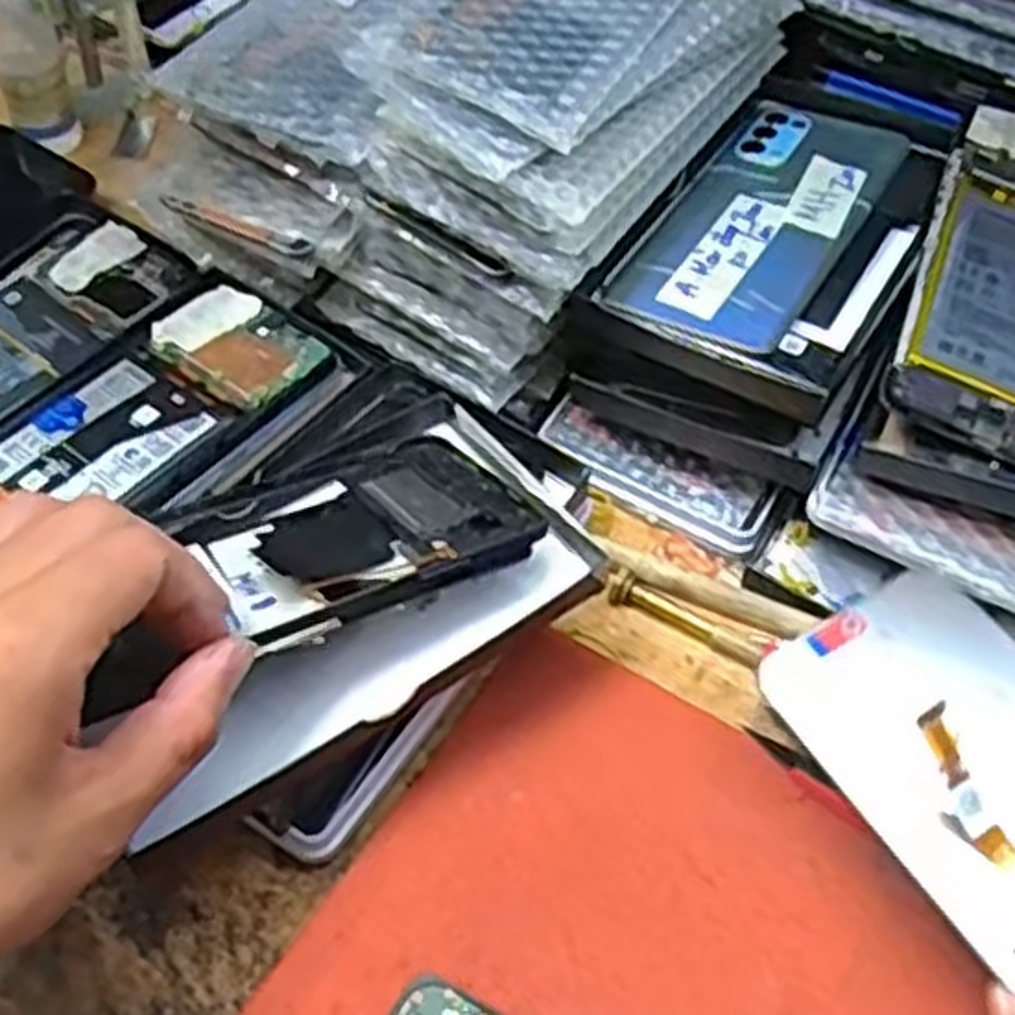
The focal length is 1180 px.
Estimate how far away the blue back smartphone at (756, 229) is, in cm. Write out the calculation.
Edges: (831, 115), (680, 333)
Physical size across the line of sight ≈ 10.9 cm
Size in pixels = √((831 - 680)² + (333 - 115)²) = 265 px
Depth = focal length × physical size / size in pixels = 1180 × 10.9 / 265 = 48.5 cm
